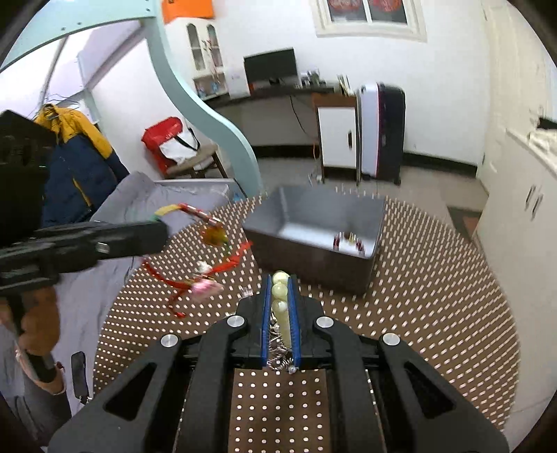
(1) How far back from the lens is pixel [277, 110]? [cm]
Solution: 200.8 cm
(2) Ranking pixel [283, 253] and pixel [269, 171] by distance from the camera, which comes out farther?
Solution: pixel [269, 171]
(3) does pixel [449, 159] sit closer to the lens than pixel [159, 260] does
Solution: no
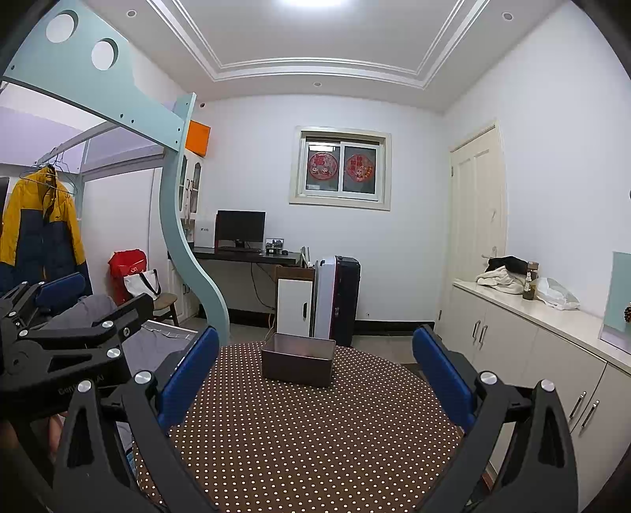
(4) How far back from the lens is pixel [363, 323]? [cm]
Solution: 245.1 cm
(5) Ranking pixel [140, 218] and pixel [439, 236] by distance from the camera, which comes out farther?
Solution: pixel [439, 236]
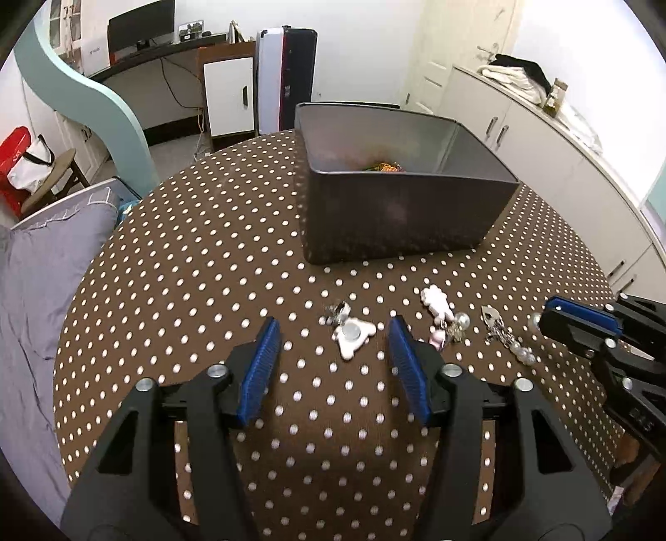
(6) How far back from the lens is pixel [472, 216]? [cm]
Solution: 15.0 cm
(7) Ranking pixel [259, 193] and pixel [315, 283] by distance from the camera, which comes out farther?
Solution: pixel [259, 193]
